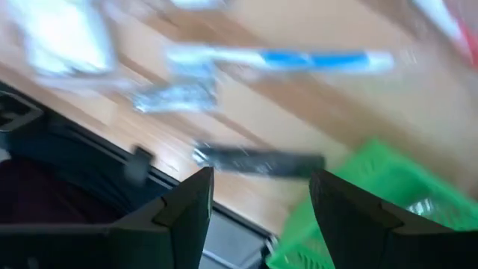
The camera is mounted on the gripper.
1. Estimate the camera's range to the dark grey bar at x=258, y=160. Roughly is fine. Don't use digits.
Nine inches
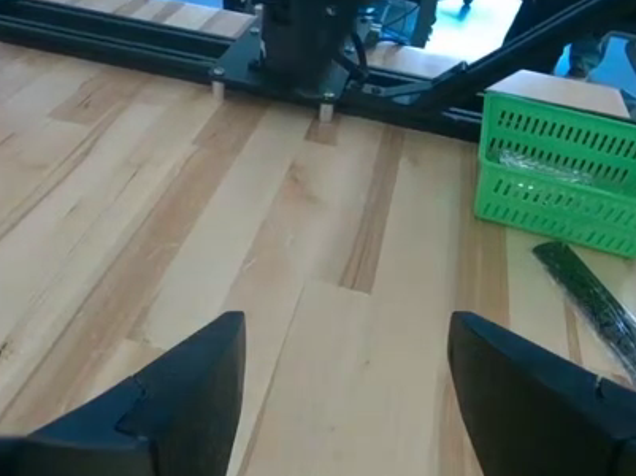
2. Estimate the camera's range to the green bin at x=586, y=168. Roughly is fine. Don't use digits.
Seventeen inches
